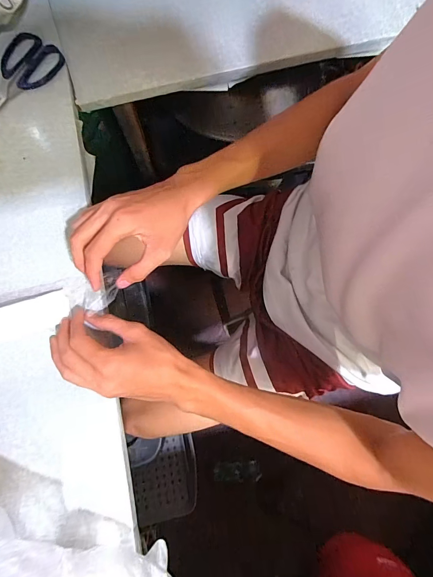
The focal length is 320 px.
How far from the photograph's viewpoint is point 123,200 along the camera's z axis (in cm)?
33.3

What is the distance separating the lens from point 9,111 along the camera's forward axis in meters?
0.407

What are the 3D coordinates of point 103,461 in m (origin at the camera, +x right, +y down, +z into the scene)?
(-0.132, 0.197, 0.378)

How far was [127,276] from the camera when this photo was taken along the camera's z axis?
35.6 centimetres

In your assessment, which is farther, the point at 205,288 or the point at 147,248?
the point at 205,288

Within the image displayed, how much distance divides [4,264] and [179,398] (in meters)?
0.273

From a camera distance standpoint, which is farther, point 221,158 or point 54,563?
point 221,158

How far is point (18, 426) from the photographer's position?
373 millimetres

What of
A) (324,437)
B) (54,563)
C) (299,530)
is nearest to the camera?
(54,563)

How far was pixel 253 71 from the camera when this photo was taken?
444mm

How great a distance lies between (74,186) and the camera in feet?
1.334

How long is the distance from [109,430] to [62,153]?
361 millimetres

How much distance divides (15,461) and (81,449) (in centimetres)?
7.5

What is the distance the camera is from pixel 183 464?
0.972 m

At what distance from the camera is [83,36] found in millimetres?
430

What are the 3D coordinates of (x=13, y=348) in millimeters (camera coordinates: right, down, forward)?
(-244, 70, 378)

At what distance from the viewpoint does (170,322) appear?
3.583 ft

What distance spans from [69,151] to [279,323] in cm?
40.6

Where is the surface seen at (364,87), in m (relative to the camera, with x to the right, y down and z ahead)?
(0.143, -0.196, 0.300)

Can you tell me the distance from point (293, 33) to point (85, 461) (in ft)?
2.056

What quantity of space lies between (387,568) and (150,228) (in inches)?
41.52

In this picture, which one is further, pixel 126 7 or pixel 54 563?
pixel 126 7

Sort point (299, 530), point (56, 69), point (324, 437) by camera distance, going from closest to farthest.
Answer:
point (324, 437)
point (56, 69)
point (299, 530)
